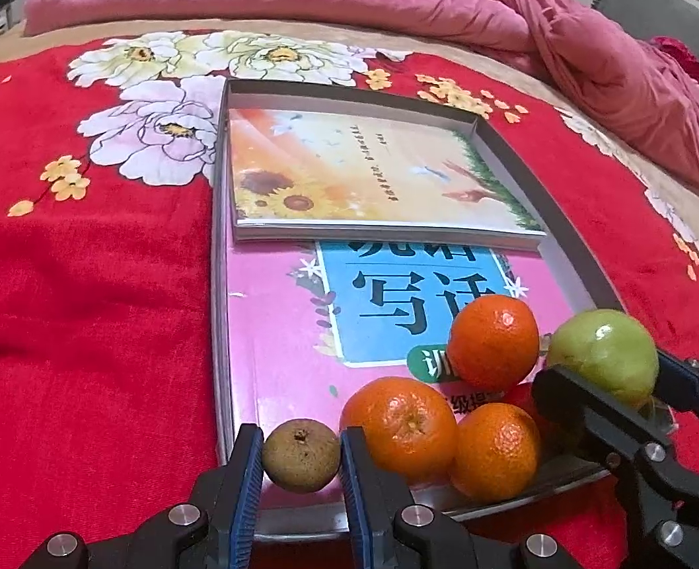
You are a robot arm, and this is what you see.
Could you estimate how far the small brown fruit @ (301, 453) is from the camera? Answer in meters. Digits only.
0.104
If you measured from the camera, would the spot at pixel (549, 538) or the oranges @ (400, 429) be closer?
spot at pixel (549, 538)
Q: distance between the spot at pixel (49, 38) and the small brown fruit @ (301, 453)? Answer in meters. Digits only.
0.692
